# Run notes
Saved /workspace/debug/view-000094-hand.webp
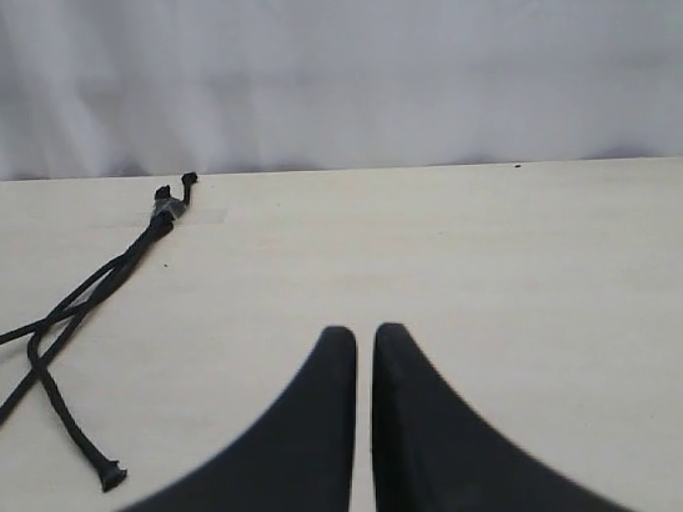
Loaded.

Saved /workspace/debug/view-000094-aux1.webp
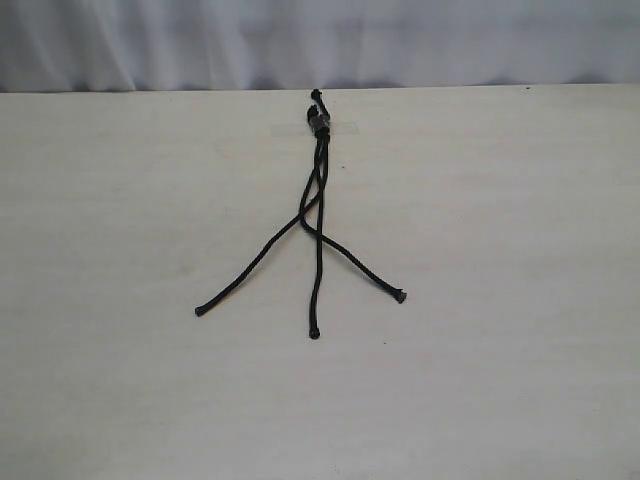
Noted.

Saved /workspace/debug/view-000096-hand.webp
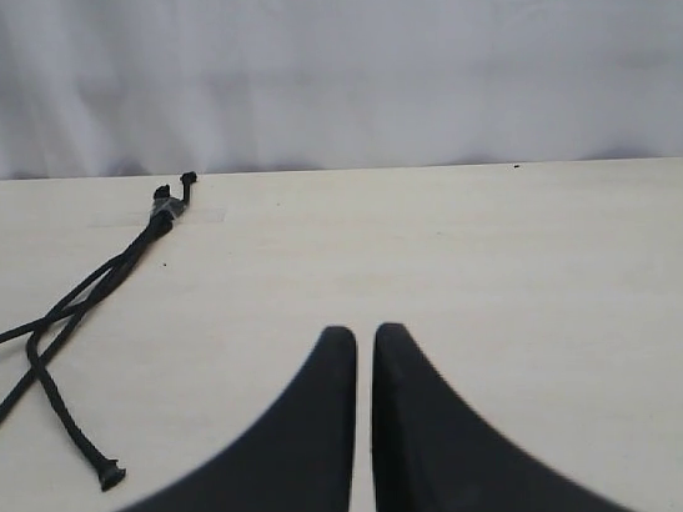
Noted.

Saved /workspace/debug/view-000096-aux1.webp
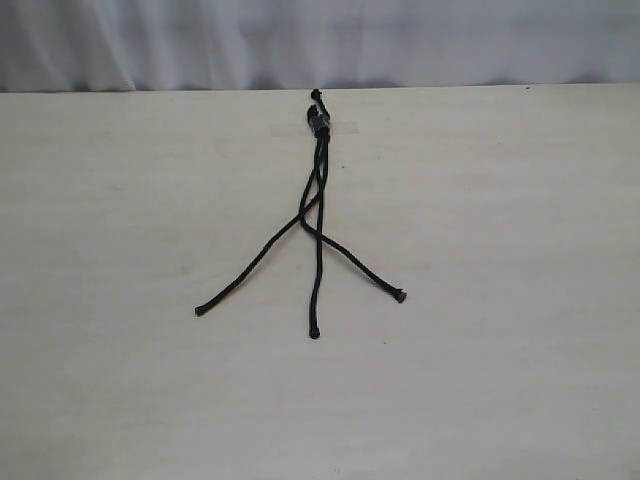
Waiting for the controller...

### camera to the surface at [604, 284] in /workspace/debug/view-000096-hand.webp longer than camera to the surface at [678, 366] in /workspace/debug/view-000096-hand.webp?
yes

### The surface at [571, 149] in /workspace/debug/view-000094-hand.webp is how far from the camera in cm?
It's 72.1 cm away.

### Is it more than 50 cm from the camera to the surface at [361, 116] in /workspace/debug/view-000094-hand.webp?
yes

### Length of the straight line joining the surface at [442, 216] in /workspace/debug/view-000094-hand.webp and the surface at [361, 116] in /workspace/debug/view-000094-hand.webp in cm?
approx 17.3 cm

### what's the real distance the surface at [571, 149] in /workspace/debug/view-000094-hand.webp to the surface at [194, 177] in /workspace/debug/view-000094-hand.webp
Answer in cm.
About 45.0 cm.

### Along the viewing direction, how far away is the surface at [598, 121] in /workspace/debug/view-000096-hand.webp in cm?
70.2 cm, roughly.

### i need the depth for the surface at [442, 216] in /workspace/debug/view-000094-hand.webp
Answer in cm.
The depth is 62.6 cm.

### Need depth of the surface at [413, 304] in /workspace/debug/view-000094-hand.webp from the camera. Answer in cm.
About 49.9 cm from the camera.

